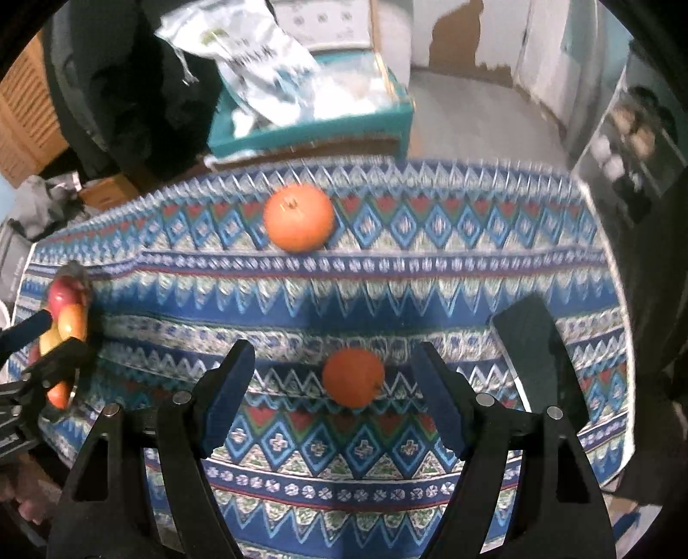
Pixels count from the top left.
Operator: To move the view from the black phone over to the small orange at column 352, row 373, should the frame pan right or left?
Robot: Left
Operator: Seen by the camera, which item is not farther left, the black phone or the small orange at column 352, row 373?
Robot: The black phone
